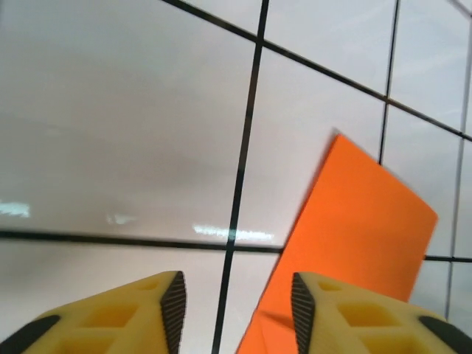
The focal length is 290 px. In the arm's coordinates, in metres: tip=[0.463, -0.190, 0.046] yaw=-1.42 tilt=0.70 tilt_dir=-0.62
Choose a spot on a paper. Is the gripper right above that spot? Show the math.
Paper: pixel (361, 228)
Spot straight below the gripper: (194, 259)
Gap right in the picture ≈ 0.107 m
Gap up in the picture ≈ 0.005 m
Picture right, in the arm's axes = (cos(yaw), sin(yaw)) = (cos(-1.42), sin(-1.42)) = (0.150, -0.989)
Picture up, in the arm's axes = (-sin(yaw), cos(yaw)) = (0.989, 0.150)
Move = gap right × picture right + gap up × picture up = 0.107 × (0.150, -0.989) + 0.005 × (0.989, 0.150) = (0.021, -0.105) m
Target = tip + move = (0.463, -0.190) + (0.021, -0.105) = (0.484, -0.295) m
Length of the move = √(0.021² + (-0.105)²) = 0.107 m
Lined up (within 0.02 m)? 0.107 ≥ 0.02, so no
